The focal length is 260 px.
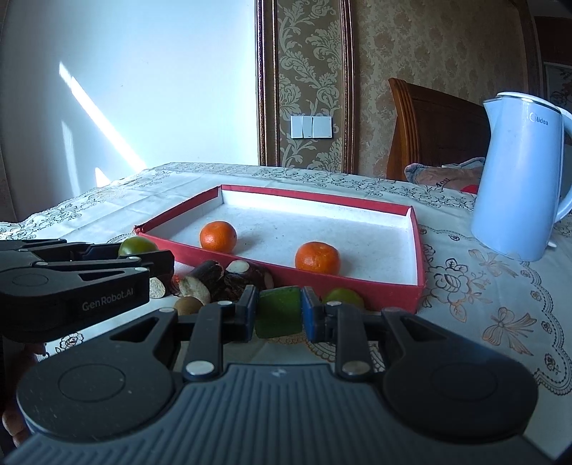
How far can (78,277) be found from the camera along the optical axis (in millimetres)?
94

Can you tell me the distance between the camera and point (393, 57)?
1026mm

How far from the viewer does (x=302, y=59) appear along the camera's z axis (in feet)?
2.92

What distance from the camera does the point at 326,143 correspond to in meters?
1.05

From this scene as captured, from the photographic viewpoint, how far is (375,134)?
3.793 feet

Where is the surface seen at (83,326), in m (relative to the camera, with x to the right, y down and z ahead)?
(-0.082, 0.042, 0.085)

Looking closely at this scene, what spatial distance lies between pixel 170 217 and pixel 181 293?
0.502 ft

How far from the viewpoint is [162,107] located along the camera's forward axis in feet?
2.92

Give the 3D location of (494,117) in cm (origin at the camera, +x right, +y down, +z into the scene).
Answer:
(32.0, -16.1, 27.0)

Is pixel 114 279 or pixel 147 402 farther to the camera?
pixel 114 279

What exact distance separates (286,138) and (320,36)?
0.47 m

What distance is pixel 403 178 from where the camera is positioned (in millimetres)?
1124

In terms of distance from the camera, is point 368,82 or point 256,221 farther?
point 368,82

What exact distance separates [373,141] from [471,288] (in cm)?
107.7

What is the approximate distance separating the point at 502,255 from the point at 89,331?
49.9cm

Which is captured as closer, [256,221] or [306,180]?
[256,221]

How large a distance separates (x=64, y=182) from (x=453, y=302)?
1308 mm

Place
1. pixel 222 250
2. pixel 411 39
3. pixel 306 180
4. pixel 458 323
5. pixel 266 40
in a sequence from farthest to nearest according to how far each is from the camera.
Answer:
pixel 411 39, pixel 266 40, pixel 306 180, pixel 222 250, pixel 458 323

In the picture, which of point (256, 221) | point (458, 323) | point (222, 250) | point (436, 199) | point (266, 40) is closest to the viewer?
point (458, 323)

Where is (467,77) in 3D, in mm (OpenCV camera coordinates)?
(1216, -956, 1182)

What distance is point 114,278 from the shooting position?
0.11 meters

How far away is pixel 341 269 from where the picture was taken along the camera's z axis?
0.902ft

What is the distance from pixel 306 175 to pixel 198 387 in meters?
0.62
